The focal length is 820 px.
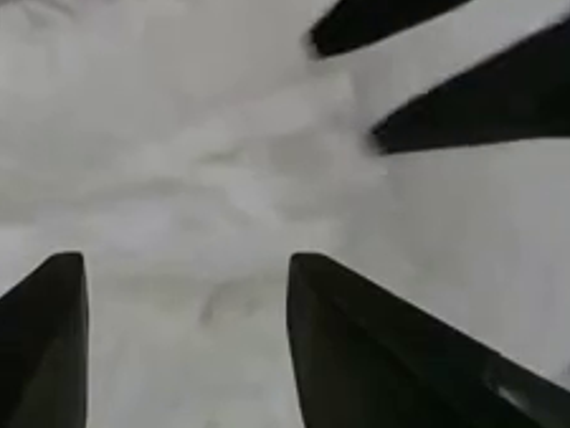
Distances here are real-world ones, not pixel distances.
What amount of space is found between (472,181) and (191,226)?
16.0 centimetres

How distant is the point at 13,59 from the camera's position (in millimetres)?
287

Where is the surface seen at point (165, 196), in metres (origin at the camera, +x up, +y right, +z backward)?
(0.006, -0.044, -0.299)

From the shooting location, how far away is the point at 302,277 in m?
0.102

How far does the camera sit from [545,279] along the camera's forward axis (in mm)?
401

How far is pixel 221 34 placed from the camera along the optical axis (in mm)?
357

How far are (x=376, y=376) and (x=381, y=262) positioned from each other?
26.6cm

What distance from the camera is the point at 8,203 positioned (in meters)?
0.260

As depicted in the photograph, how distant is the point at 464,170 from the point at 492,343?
85 mm

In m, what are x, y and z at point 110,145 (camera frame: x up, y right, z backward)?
(0.025, -0.064, -0.295)

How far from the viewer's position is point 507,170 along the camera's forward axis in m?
0.425

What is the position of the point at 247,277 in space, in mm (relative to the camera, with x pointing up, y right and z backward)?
(-23, -15, -304)

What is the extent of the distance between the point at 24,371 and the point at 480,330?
0.308 m

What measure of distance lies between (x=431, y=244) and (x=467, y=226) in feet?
0.089

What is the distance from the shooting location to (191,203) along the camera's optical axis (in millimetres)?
304

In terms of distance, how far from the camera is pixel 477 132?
238 mm

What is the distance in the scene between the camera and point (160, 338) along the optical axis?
272 mm
